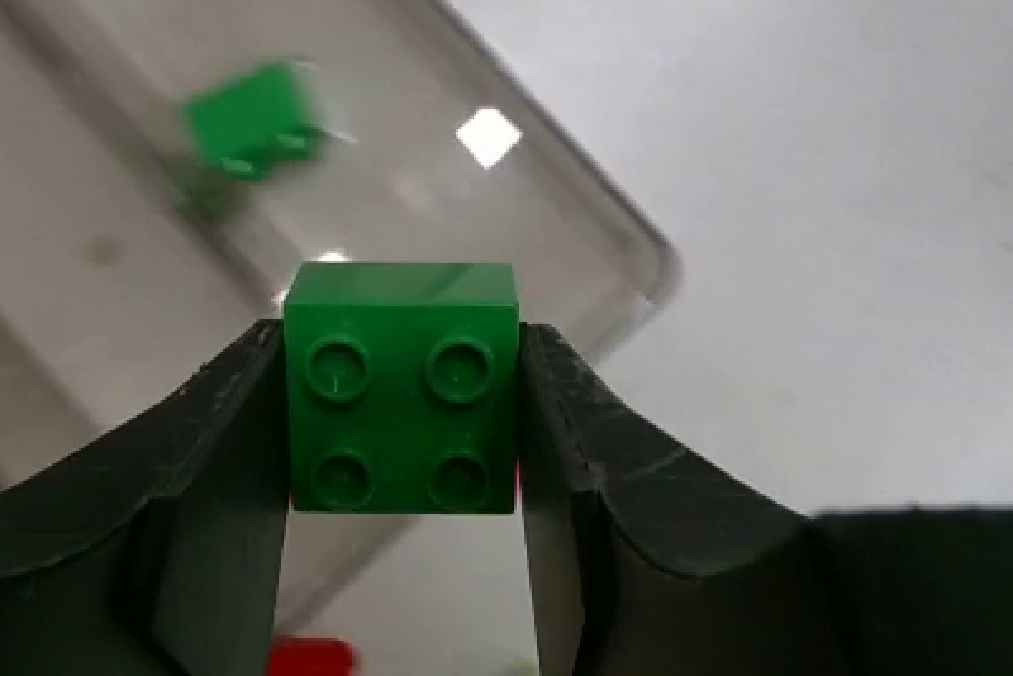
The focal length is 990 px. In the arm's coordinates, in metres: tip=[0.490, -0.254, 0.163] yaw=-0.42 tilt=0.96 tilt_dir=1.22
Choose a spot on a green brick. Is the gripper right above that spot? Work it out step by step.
Green brick: pixel (401, 348)
Going straight down, the gripper lands at: (401, 342)
Offset right in the image ≈ 0.003 m
Offset up in the image ≈ 0.000 m
Image right, in the arm's axes = (cos(yaw), sin(yaw)) = (cos(-0.42), sin(-0.42)) = (0.913, -0.408)
Image up, in the arm's axes = (-sin(yaw), cos(yaw)) = (0.408, 0.913)
Move = offset right × image right + offset up × image up = 0.003 × (0.913, -0.408) + 0.000 × (0.408, 0.913) = (0.003, -0.001) m
Goal = tip + move = (0.490, -0.254) + (0.003, -0.001) = (0.493, -0.255) m
Distance to move = √(0.003² + (-0.001)²) = 0.003 m
Lined up (within 0.02 m)? 0.003 < 0.02, so yes
